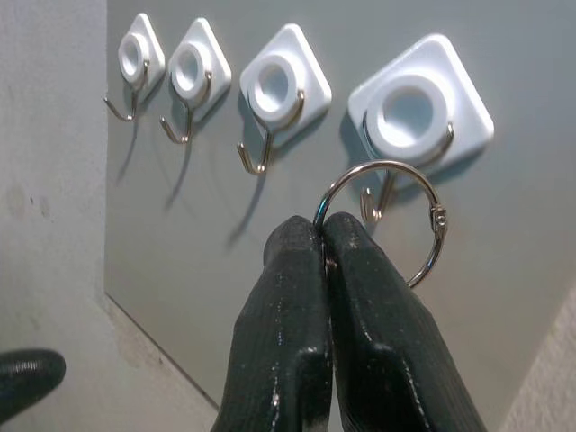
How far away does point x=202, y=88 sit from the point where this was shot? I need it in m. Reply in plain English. In this image, the depth of point x=202, y=88 is roughly 0.179 meters.
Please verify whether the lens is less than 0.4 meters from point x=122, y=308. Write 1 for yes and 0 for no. 1
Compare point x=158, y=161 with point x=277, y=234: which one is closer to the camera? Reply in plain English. Out of point x=158, y=161 and point x=277, y=234, closest to the camera is point x=277, y=234.
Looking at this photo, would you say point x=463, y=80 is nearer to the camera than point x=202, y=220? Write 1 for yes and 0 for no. 1
